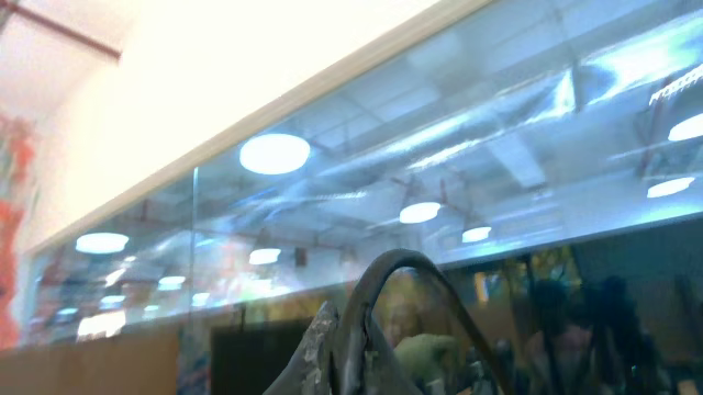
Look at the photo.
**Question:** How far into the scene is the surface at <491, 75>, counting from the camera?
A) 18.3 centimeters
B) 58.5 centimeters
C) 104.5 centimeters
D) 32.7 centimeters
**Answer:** B

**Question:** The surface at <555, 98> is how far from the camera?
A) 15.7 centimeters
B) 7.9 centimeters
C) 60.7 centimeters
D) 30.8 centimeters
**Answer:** C

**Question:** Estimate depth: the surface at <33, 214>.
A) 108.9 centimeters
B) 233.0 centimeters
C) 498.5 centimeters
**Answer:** A

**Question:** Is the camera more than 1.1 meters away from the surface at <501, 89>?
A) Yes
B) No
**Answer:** B

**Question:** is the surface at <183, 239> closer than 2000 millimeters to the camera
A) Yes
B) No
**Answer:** A

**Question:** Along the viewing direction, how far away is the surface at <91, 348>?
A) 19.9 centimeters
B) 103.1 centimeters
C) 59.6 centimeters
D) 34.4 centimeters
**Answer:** B

